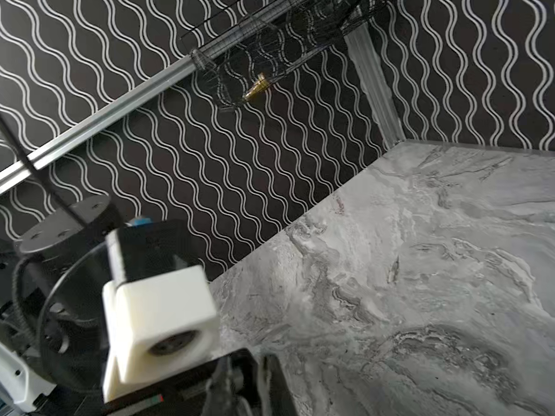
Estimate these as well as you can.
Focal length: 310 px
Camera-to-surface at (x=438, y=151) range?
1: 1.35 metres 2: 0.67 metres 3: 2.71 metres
2: 0.67 metres
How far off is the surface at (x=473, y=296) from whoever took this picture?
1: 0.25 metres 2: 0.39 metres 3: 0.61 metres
2: 0.39 metres
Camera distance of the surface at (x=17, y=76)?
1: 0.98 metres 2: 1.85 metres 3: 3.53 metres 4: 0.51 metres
4: 0.51 metres
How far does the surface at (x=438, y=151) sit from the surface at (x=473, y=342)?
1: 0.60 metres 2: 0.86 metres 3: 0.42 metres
3: 0.42 metres
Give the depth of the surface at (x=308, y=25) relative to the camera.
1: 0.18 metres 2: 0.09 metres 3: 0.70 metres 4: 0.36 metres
3: 0.70 metres
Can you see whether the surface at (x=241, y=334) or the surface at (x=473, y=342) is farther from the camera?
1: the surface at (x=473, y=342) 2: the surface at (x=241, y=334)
2: the surface at (x=241, y=334)
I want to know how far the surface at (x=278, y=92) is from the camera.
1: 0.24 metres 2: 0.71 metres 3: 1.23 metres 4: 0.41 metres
2: 0.71 metres
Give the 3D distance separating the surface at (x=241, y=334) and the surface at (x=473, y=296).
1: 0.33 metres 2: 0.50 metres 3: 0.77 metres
1: 0.33 metres
